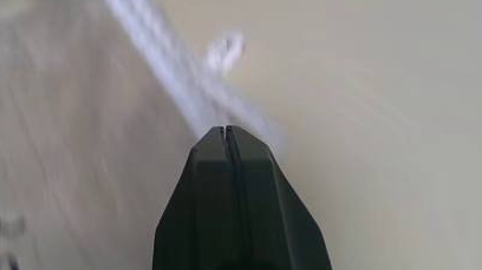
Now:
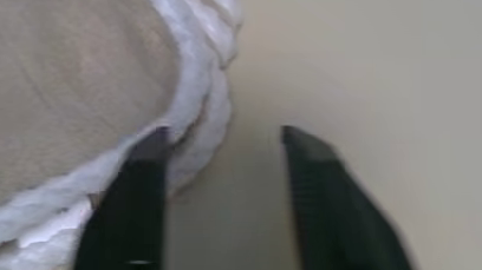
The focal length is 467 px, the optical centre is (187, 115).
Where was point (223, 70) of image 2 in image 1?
hidden
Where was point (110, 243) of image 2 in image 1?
on the gripper
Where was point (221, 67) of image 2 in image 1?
hidden
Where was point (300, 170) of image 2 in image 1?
on the gripper
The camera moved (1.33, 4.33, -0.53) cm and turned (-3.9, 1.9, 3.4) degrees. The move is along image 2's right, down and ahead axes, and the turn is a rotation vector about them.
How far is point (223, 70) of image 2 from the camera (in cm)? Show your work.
In image 1: hidden, so can't triangulate
Estimated depth ≈ 19.7 cm
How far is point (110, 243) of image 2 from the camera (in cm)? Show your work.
In image 1: it moves with the camera, so can't triangulate
Estimated depth ≈ 8.4 cm
